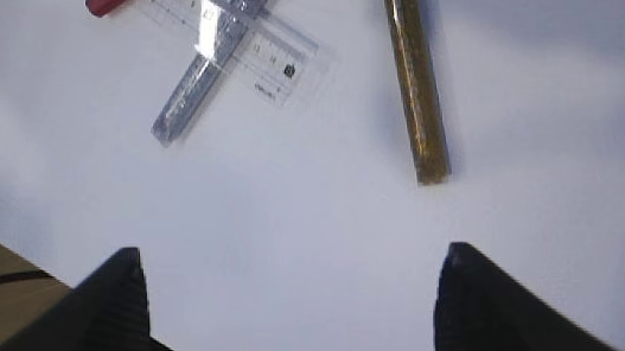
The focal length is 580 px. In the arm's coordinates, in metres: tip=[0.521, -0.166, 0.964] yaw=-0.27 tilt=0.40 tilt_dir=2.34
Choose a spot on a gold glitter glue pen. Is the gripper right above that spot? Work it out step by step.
Gold glitter glue pen: at (408, 40)
Where the gripper would land: (402, 116)
Offset right in the picture ~ 0.002 m
Offset up in the picture ~ 0.036 m
Picture right, in the arm's axes = (cos(yaw), sin(yaw)) = (cos(-0.27), sin(-0.27)) = (0.964, -0.267)
Picture up, in the arm's axes = (-sin(yaw), cos(yaw)) = (0.267, 0.964)
Move = offset right * picture right + offset up * picture up = 0.002 * (0.964, -0.267) + 0.036 * (0.267, 0.964) = (0.012, 0.034) m
Target = tip + move = (0.521, -0.166) + (0.012, 0.034) = (0.533, -0.132) m
Length of the move = sqrt(0.012**2 + 0.034**2) = 0.036 m
Lined up (within 0.02 m)? 0.036 >= 0.02, so no
